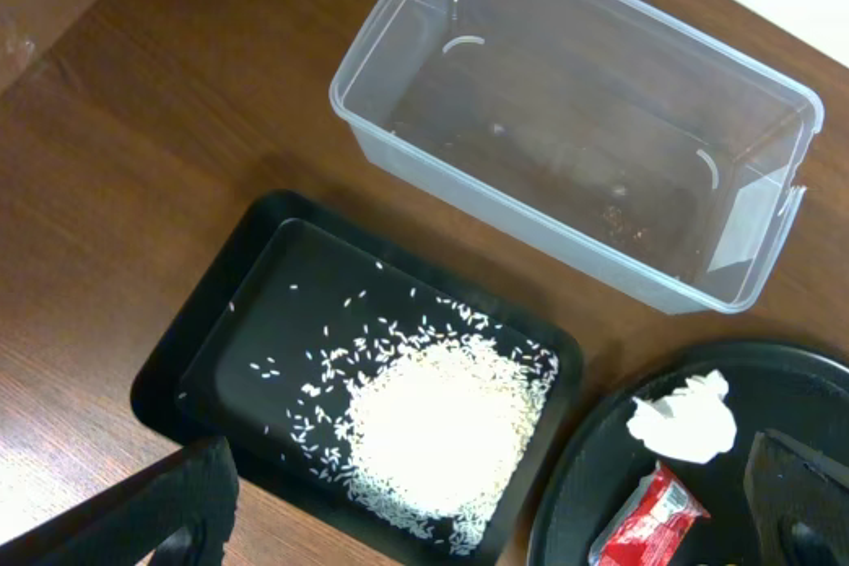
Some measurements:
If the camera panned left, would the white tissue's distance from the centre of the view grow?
yes
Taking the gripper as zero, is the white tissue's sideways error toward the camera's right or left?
right
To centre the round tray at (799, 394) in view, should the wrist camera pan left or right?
right
